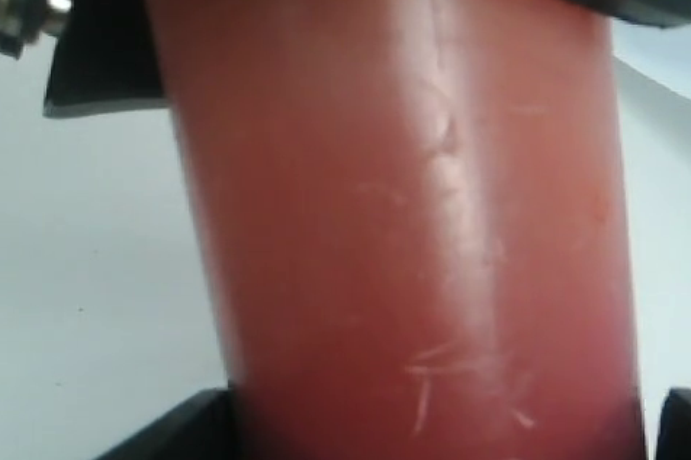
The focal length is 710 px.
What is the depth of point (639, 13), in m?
0.090
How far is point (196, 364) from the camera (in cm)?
34.1
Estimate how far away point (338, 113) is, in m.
0.083
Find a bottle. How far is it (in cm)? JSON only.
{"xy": [424, 292], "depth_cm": 8.7}
